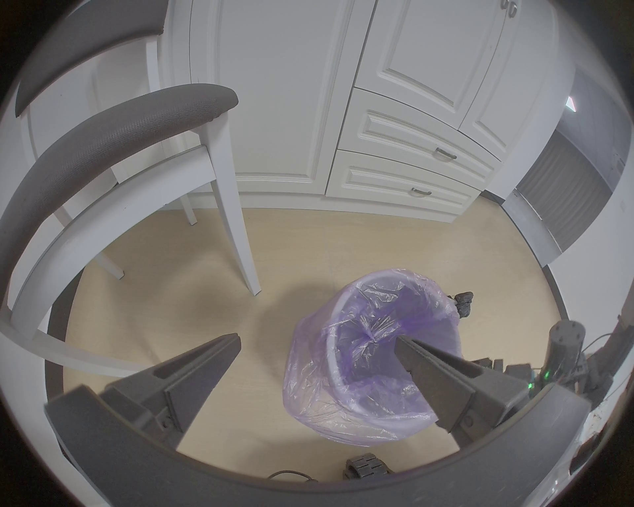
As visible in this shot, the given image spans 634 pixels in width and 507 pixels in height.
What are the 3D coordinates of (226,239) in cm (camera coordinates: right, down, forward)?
(-30.4, -5.1, 53.4)

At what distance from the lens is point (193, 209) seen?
1.899 feet

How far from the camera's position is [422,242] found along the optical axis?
0.692 meters

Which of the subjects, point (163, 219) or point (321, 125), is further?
point (163, 219)

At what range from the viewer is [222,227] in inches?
21.97

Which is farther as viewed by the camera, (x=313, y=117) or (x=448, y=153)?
(x=448, y=153)

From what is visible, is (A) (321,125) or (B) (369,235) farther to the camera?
(B) (369,235)

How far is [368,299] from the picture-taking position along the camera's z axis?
0.861 feet

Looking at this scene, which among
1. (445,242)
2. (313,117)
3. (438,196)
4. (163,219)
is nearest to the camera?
(313,117)

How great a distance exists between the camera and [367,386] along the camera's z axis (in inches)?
6.59

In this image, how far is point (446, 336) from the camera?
0.718 feet

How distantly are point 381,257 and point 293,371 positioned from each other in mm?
503

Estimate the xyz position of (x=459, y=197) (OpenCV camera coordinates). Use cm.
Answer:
(69.9, -27.8, 65.9)

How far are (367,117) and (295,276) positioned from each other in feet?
1.649

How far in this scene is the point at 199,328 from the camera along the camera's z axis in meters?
0.365

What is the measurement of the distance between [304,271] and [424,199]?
614 millimetres

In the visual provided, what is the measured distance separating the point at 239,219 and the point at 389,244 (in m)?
0.572

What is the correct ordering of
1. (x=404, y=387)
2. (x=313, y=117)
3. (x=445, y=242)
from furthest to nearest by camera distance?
1. (x=445, y=242)
2. (x=313, y=117)
3. (x=404, y=387)

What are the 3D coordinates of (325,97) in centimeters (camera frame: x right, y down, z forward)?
(2.3, -39.5, 33.6)

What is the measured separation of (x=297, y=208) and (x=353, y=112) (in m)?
0.394

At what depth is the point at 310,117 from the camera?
0.379 meters

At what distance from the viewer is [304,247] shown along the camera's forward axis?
56.9 cm

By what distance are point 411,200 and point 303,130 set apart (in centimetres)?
52.4
